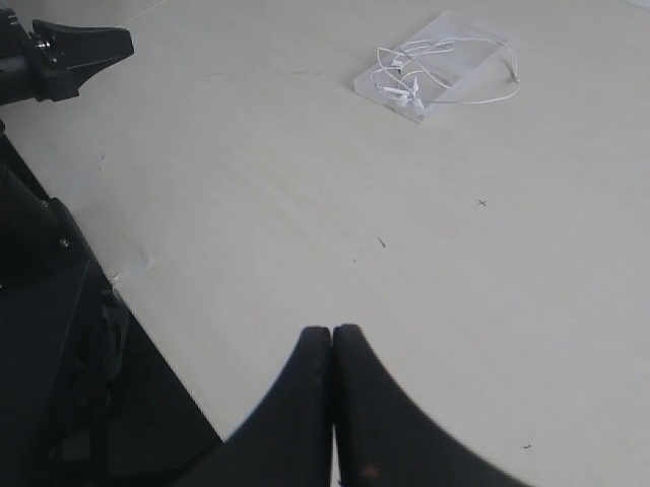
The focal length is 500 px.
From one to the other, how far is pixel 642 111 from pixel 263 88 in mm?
445

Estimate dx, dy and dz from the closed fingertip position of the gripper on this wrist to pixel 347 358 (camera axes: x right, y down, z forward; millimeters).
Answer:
(3, -7, -22)

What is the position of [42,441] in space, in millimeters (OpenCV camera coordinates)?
(-254, 197, 456)

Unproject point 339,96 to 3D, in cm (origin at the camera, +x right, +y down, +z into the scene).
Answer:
(2.1, -16.1, 63.6)

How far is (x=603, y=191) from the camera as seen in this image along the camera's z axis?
478mm

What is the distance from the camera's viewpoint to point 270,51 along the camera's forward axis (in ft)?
2.39

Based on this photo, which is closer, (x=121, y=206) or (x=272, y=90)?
(x=121, y=206)

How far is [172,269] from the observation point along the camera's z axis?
507mm

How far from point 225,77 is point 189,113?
81 millimetres

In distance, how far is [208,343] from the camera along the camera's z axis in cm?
44.7

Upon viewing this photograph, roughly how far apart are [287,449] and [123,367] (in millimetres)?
473

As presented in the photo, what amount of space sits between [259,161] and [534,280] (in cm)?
32.2

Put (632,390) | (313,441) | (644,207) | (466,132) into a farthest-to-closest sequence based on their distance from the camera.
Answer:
(466,132), (644,207), (632,390), (313,441)

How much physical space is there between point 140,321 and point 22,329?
0.367 feet

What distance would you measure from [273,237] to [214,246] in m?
0.06

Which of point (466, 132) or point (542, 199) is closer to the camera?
point (542, 199)

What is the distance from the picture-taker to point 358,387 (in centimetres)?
8.8

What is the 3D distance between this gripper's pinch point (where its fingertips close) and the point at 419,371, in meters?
0.30

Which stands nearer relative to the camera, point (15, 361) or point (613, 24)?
point (15, 361)

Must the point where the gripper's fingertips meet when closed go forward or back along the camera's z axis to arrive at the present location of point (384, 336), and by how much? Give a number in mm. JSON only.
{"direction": "forward", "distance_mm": 303}

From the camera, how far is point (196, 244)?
523mm

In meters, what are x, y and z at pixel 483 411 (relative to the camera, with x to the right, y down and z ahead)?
(0.119, 0.139, 0.373)

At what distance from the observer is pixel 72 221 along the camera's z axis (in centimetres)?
55.2

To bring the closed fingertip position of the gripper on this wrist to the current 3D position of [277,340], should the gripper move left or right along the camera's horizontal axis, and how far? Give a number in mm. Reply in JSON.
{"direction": "left", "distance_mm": 41}

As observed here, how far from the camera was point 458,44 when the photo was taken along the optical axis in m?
0.66

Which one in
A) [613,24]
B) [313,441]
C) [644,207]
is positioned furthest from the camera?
[613,24]

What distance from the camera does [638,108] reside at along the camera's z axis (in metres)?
0.54
